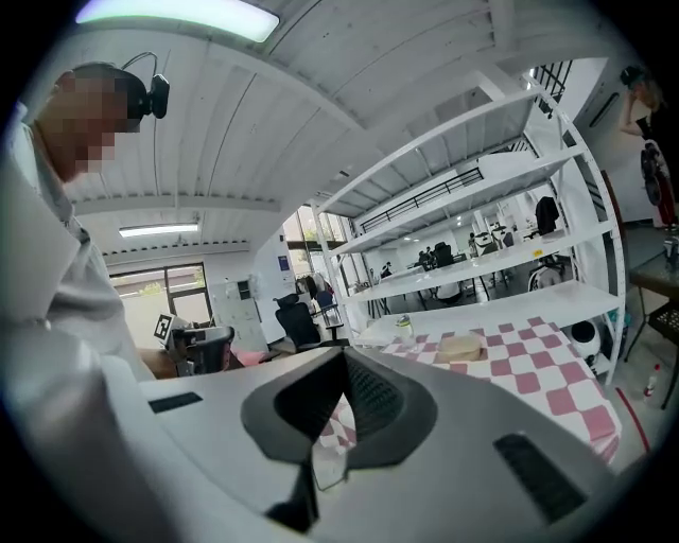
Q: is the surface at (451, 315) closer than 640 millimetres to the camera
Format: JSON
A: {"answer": false}
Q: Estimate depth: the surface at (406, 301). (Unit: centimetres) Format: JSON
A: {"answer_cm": 368.7}
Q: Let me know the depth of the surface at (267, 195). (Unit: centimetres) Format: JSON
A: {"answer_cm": 241.0}
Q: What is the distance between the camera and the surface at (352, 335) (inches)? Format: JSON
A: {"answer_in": 52.9}
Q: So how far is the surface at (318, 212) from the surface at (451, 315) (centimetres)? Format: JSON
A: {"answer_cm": 143.0}
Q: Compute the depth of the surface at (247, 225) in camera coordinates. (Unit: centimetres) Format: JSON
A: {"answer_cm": 309.5}
